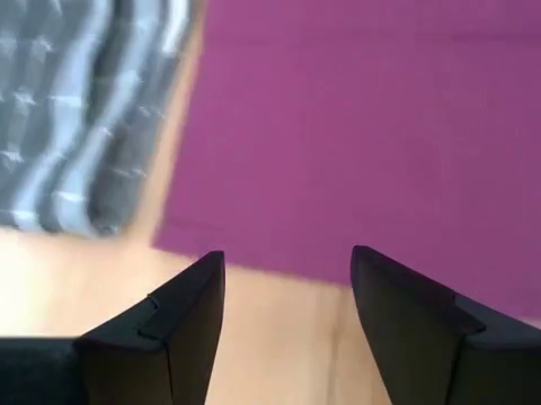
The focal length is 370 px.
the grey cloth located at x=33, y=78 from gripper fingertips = 0.202 meters
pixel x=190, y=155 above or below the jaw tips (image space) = above
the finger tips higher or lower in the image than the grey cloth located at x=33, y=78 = lower
